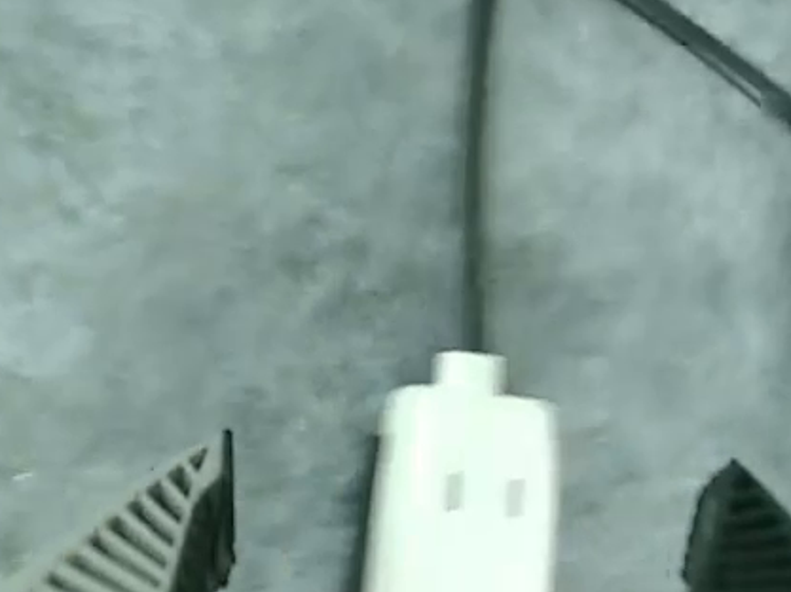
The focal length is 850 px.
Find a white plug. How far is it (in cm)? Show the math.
Pixel: (459, 556)
Edge pixels: (372, 503), (554, 518)
Span in pixels = sqrt((554 - 372)**2 + (518 - 503)**2) = 183 px
Actual span ~ 3.3 cm
Depth = focal length * actual span / span in pixels = 850 * 3.3 / 183 = 15.3 cm
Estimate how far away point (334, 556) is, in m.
0.17
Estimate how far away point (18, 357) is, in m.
0.15
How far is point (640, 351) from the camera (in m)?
0.18
